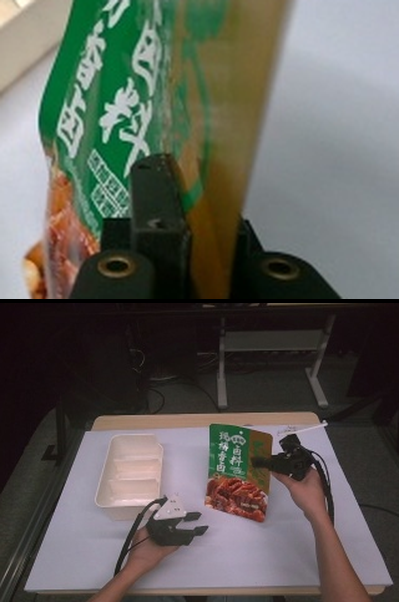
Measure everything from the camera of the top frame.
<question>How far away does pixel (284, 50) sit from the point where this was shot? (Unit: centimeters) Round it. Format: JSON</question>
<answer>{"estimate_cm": 31}</answer>
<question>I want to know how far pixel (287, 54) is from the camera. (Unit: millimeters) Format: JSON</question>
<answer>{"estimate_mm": 308}</answer>
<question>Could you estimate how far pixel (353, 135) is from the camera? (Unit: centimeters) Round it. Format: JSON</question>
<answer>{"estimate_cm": 26}</answer>
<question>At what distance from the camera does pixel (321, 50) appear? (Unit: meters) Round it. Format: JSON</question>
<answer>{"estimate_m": 0.30}</answer>
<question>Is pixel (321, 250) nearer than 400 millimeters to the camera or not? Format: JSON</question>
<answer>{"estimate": true}</answer>
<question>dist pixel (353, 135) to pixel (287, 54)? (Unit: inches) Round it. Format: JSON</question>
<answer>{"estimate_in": 3}</answer>
